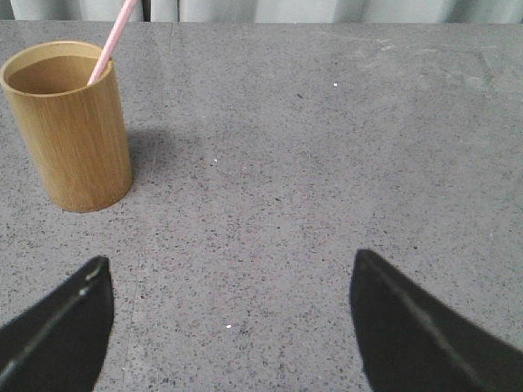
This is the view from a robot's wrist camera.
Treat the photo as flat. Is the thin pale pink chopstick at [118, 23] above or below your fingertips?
above
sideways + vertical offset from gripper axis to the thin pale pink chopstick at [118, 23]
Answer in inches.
left: 3.5 in; up: 2.1 in
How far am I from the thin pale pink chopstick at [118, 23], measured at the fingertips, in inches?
10.5 in
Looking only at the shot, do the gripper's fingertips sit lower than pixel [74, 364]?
no
